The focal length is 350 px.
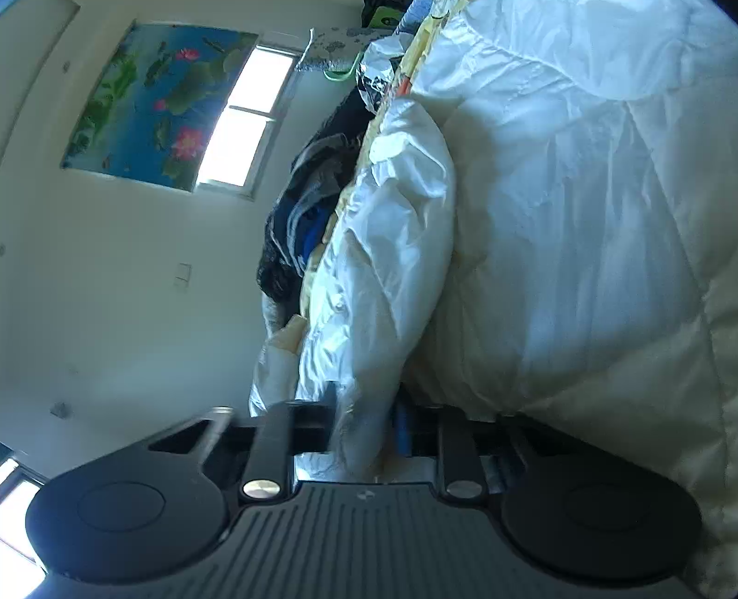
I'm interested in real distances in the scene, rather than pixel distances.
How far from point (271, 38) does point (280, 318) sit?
207.6 cm

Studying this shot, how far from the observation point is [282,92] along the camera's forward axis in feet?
6.248

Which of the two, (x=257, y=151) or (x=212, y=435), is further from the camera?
(x=257, y=151)

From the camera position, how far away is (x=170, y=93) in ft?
5.653

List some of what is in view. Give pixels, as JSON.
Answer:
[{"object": "window", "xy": [248, 122]}, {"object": "white jacket", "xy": [396, 256]}]

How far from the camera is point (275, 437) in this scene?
0.072 metres

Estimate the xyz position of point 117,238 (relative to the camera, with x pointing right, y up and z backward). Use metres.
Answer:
(-1.620, 0.404, -1.782)

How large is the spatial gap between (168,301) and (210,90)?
1403 mm

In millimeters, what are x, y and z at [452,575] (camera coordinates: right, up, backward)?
(12, -39, -36)

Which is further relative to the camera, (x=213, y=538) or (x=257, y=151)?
(x=257, y=151)

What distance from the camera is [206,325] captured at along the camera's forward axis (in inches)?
78.03

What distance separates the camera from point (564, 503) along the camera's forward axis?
0.046 metres

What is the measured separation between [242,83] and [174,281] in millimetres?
1372

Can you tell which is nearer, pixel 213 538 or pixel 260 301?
pixel 213 538

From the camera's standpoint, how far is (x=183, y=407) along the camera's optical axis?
199.0cm

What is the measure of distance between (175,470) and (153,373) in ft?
7.784

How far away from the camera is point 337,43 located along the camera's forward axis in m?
1.583

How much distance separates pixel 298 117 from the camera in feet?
6.385
